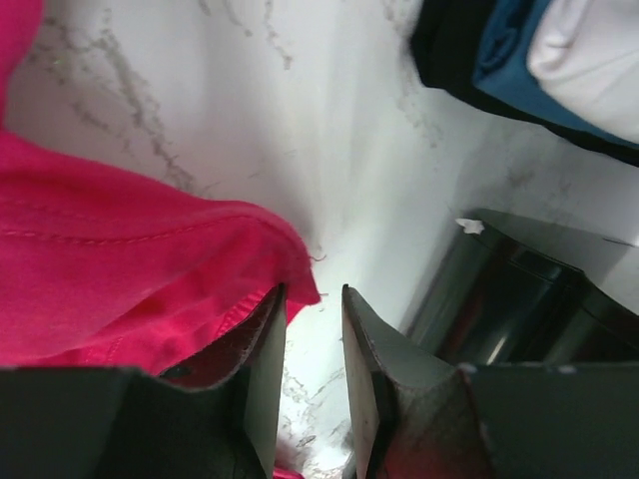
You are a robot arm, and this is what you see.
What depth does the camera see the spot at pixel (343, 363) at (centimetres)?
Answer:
22 cm
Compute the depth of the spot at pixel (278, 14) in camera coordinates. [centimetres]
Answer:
13 cm
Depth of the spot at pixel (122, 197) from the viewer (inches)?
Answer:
4 in
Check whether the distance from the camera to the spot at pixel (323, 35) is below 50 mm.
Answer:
nope
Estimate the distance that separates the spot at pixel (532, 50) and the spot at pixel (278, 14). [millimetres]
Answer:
81 mm
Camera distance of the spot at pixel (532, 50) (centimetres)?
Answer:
12 cm
